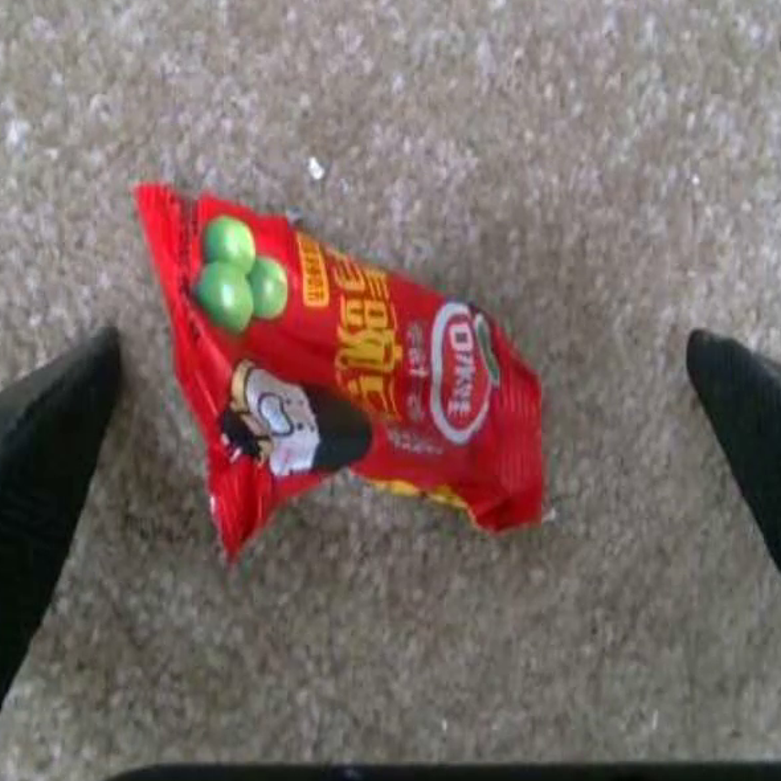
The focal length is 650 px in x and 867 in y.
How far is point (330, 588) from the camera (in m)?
0.117
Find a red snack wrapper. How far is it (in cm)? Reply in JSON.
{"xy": [338, 377], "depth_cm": 10.7}
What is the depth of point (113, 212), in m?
0.111
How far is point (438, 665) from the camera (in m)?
0.120
